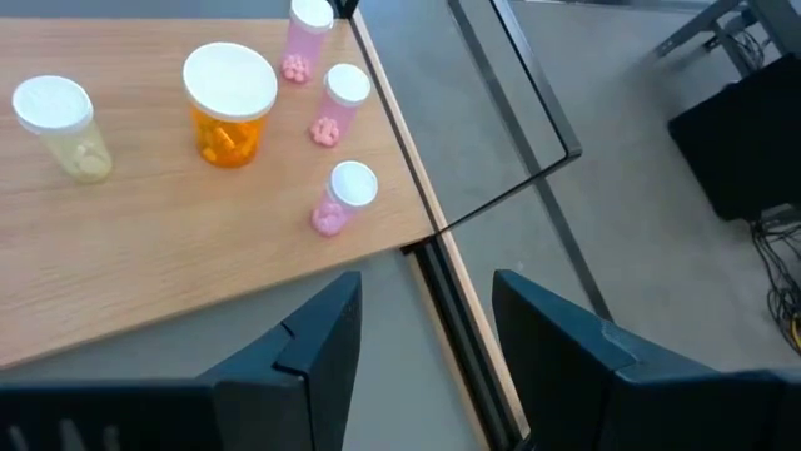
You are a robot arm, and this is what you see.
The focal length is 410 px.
depth reading for the white cap at (229, 75) ... 20.7 cm.
Euclidean distance to the small pink bottle at (352, 189) from fingertips ... 12.0 cm.
vertical error from the gripper axis to the white cap at (229, 75), wrist view ... Up by 5.3 cm.
the white cap at (229, 75) left/right of gripper ... Left.
